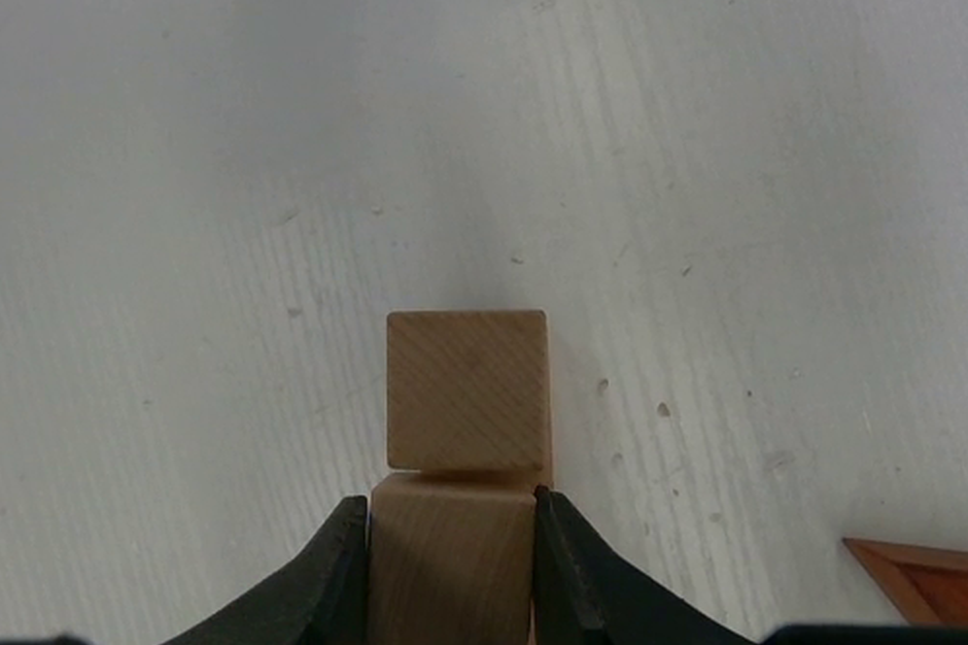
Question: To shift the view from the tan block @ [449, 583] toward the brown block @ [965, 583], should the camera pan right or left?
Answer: right

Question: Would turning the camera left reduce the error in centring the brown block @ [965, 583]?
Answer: no

